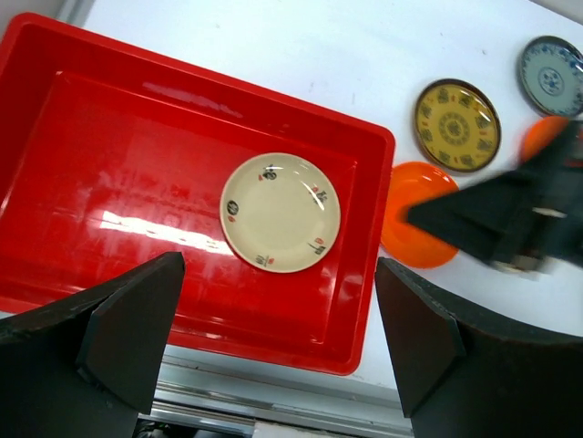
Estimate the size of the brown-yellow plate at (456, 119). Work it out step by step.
Actual size ~ 14.5 cm
Edge pixels: (457, 80), (457, 171)
Size in the image = 171 - 80 = 91 px
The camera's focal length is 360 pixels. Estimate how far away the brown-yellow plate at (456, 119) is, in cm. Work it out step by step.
Distance from the camera = focal length * actual size / size in the image = 360 * 14.5 / 91 = 57.4 cm
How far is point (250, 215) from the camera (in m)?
0.440
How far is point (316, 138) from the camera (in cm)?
46.4
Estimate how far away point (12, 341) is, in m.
0.060
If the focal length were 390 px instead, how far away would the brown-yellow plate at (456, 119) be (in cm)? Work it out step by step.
Distance from the camera = focal length * actual size / size in the image = 390 * 14.5 / 91 = 62.1 cm
